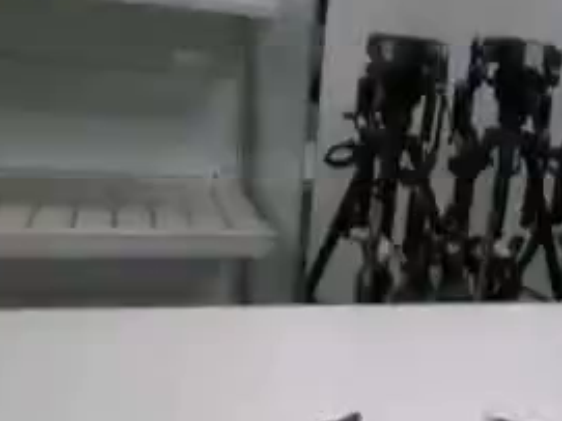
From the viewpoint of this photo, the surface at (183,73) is 1385 millimeters away.
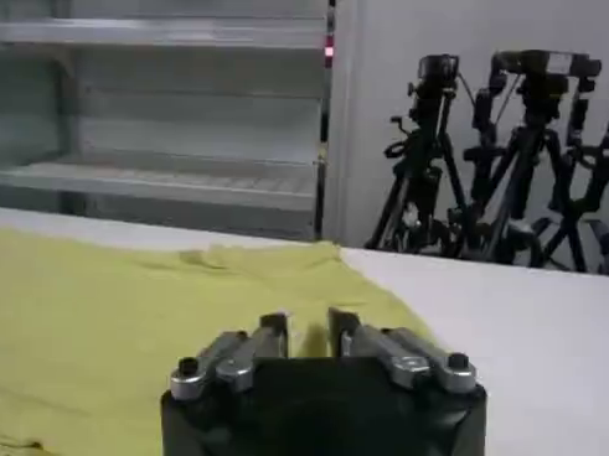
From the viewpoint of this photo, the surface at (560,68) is 960 millimeters away.
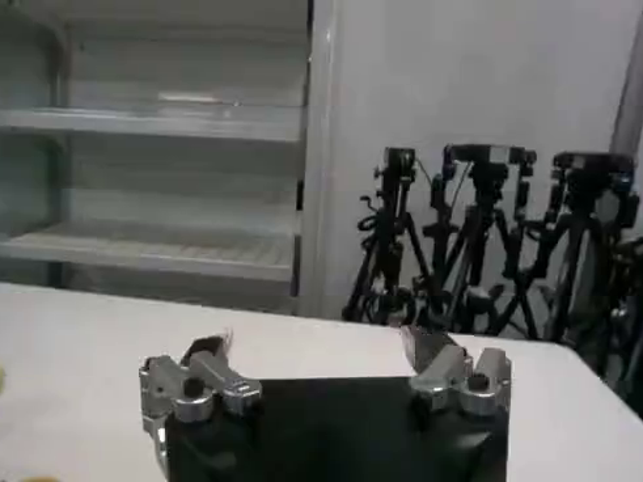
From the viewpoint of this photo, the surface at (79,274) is 1552 millimeters away.
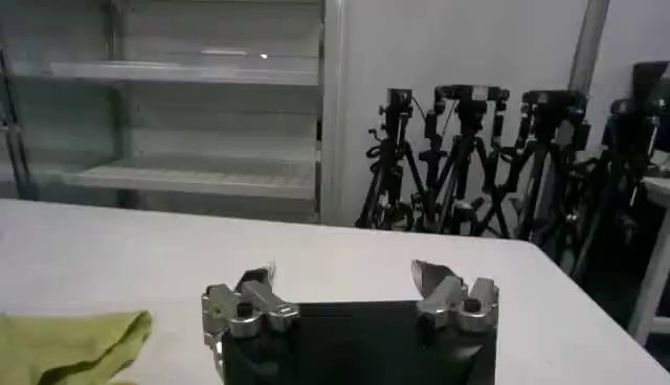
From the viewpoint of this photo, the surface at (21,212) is 680 millimeters away.
